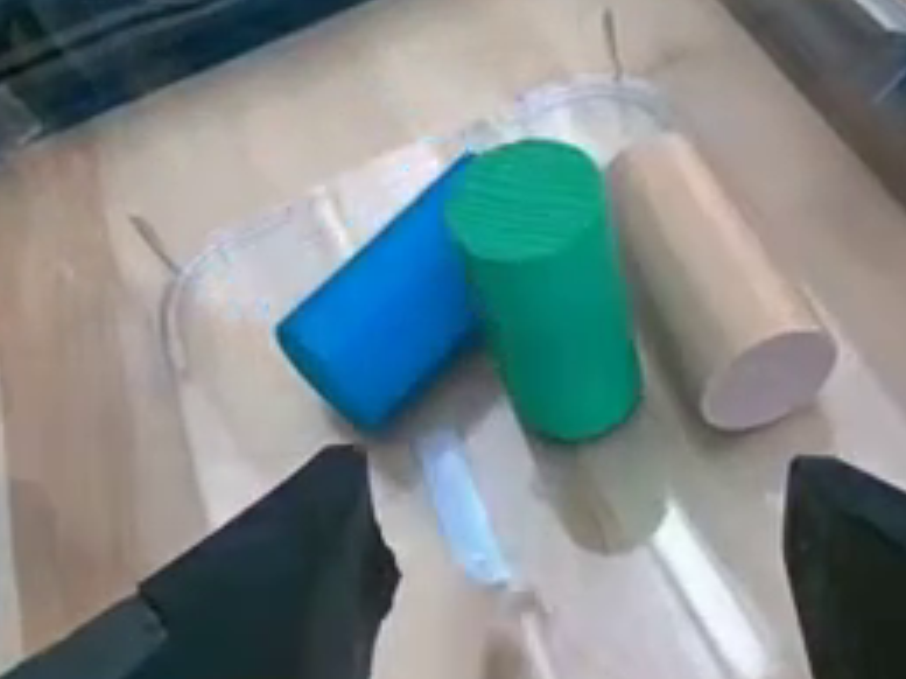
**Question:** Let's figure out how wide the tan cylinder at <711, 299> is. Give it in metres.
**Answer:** around 0.027 m

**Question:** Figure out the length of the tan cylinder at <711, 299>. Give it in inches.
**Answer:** around 2.6 in

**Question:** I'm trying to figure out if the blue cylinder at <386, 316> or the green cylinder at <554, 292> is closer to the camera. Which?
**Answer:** the green cylinder

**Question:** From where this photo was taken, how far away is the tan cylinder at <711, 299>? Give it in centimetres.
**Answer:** around 22.3 cm

